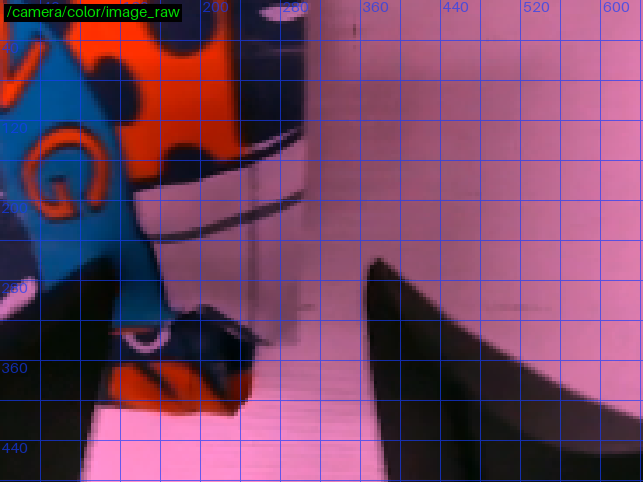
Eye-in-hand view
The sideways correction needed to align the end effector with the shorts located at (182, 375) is 12 mm to the left.
